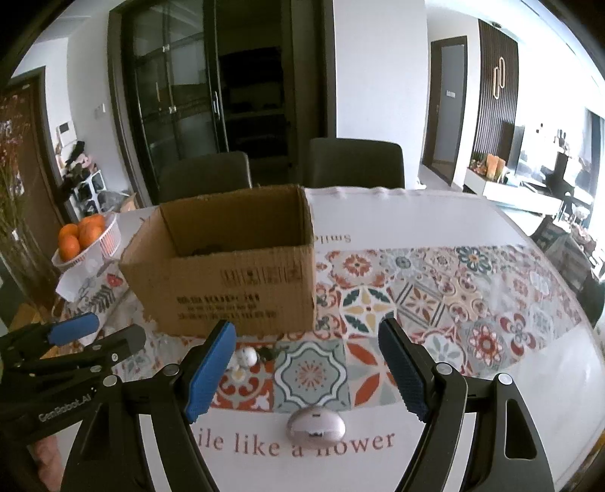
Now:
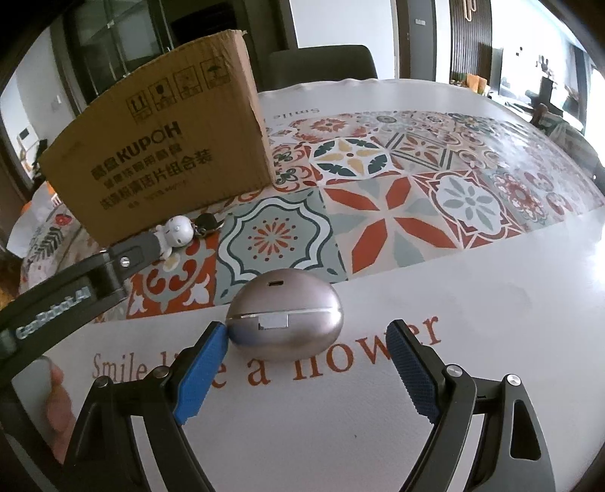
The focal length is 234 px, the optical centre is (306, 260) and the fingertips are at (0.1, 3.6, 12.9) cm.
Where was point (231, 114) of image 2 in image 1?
[297, 297]
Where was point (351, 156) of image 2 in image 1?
[369, 310]
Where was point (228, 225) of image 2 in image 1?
[281, 358]
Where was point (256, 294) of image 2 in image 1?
[305, 418]
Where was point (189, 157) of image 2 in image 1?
[260, 312]
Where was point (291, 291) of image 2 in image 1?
[324, 420]
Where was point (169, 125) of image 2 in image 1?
[252, 294]
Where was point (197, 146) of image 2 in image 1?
[268, 308]
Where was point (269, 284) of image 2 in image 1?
[312, 415]
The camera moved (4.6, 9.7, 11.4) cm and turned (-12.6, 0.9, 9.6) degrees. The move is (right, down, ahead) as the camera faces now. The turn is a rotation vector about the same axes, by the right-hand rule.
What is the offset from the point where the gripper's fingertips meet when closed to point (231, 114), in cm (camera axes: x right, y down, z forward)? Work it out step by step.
Match in image 1: (297, 297)
Lens distortion: too large to triangulate
Depth ≈ 14.5 cm
Right of the camera ≈ -5.6 cm
Down from the camera ≈ -11.0 cm
Offset = (right, down, depth) - fingertips = (-5.6, -11.0, 14.5) - (0.1, 3.6, 12.9) = (-5.7, -14.6, 1.6) cm
Between the fingers? no
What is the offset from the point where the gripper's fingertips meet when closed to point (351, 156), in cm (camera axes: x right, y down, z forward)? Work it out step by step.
Match in image 1: (369, 310)
Lens distortion: too large to triangulate
Depth ≈ 23.2 cm
Right of the camera ≈ 4.9 cm
Down from the camera ≈ -11.3 cm
Offset = (right, down, depth) - fingertips = (4.9, -11.3, 23.2) - (0.1, 3.6, 12.9) = (4.8, -14.9, 10.3) cm
Between the fingers? no
